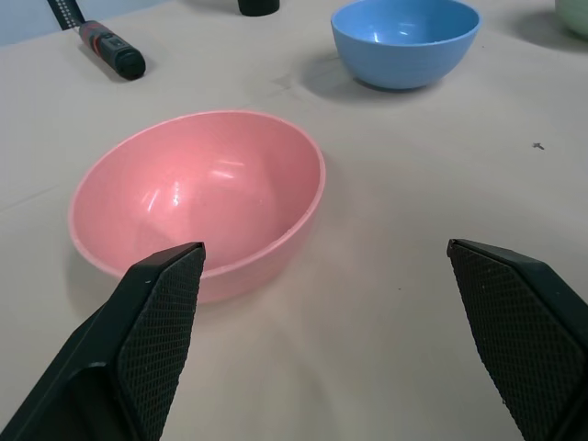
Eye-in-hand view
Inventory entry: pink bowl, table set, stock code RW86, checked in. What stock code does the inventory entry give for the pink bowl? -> The stock code is RW86.
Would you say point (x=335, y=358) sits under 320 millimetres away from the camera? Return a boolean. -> true
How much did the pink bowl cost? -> Can't tell from the photo.
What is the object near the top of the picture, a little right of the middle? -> It is a blue bowl.
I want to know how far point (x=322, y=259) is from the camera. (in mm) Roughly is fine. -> About 218 millimetres.
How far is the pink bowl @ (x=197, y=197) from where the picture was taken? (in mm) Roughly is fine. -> Somewhere near 254 millimetres.
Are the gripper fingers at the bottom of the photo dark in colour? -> Yes, both gripper fingers are black.
